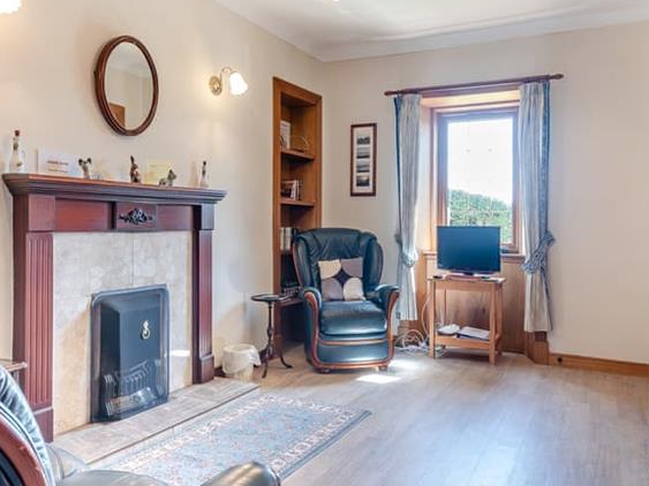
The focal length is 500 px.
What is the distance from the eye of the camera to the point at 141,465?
2.59 metres

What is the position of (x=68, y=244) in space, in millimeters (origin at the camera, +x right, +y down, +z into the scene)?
(-1397, 6, 2995)

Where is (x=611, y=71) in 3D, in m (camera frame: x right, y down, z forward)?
(2.41, -1.43, 3.93)

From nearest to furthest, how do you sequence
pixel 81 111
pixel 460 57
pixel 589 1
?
pixel 81 111, pixel 589 1, pixel 460 57

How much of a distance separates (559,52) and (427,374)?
3.00 metres

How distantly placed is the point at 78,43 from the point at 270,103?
179 centimetres

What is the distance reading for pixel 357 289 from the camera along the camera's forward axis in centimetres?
460

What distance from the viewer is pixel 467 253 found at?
4483mm

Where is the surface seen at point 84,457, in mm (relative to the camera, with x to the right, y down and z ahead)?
(-1159, 1057, 2676)

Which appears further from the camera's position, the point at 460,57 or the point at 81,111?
the point at 460,57

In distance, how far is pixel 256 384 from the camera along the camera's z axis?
3.92m

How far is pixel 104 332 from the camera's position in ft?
10.3

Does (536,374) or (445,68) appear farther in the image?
(445,68)

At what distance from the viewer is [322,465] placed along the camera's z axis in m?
2.57

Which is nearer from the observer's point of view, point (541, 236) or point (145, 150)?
point (145, 150)

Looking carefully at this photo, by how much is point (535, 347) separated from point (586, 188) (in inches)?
57.0

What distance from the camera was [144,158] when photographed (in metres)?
3.51

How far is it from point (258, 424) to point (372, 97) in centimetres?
338

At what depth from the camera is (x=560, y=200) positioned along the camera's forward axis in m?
4.17

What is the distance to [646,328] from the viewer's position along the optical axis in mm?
3827

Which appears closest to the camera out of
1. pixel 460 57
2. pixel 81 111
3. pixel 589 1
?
pixel 81 111

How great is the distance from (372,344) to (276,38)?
2.89m

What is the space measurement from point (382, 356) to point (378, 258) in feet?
3.29
